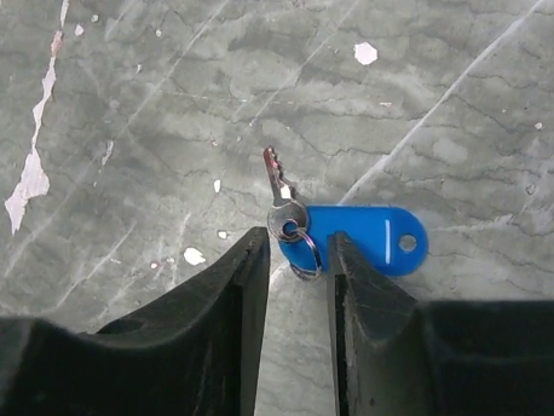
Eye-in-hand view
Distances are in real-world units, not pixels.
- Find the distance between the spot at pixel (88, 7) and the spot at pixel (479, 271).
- roughly 167 mm
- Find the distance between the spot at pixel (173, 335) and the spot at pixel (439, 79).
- roughly 108 mm
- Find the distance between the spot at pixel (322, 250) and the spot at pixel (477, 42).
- roughly 79 mm
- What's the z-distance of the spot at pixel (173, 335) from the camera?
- roughly 69 mm
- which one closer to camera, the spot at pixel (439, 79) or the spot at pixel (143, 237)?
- the spot at pixel (439, 79)
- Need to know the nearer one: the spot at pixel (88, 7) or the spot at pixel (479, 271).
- the spot at pixel (479, 271)
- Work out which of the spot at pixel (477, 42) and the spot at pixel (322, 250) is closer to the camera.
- the spot at pixel (477, 42)
